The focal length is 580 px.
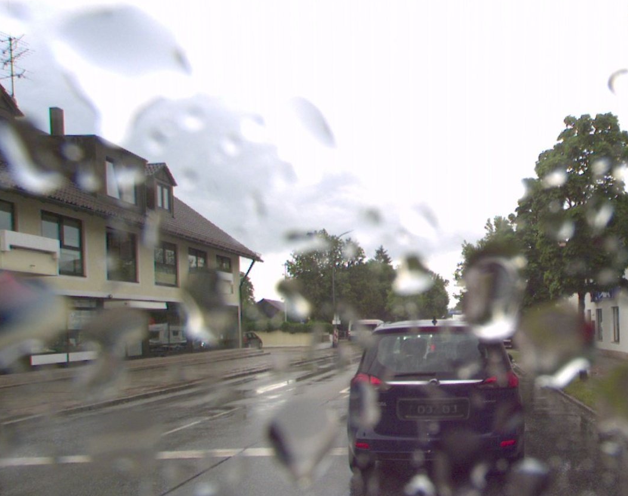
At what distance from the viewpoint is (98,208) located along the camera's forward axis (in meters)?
25.0

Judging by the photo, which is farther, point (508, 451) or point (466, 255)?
point (466, 255)

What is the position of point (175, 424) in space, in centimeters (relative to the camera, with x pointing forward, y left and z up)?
(1070, 230, -308)

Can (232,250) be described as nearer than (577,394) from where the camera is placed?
No

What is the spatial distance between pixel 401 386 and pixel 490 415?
882 mm

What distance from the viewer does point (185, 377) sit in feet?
71.2

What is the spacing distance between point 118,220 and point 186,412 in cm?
1463

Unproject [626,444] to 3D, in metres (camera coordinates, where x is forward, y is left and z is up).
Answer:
(6.78, -4.15, -2.56)

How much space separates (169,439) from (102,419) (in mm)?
1270

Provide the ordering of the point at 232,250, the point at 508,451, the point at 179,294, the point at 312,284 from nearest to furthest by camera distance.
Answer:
the point at 508,451, the point at 179,294, the point at 232,250, the point at 312,284

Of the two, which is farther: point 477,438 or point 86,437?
point 86,437

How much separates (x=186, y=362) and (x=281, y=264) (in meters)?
29.9

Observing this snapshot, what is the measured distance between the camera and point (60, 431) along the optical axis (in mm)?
9021

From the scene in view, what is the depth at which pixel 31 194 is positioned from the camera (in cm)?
2180

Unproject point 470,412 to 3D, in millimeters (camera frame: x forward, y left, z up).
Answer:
(5063, -1443, -1488)

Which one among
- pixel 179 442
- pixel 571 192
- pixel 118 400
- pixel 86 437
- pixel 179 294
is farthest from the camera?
pixel 179 294

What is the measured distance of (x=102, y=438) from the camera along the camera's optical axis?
9.71 m

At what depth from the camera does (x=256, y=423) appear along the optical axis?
9828mm

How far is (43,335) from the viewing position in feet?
85.8

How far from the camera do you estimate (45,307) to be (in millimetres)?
23327

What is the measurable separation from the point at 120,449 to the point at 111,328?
18.6m

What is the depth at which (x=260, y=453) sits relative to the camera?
7398 millimetres

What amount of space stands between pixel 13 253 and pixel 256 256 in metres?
20.4
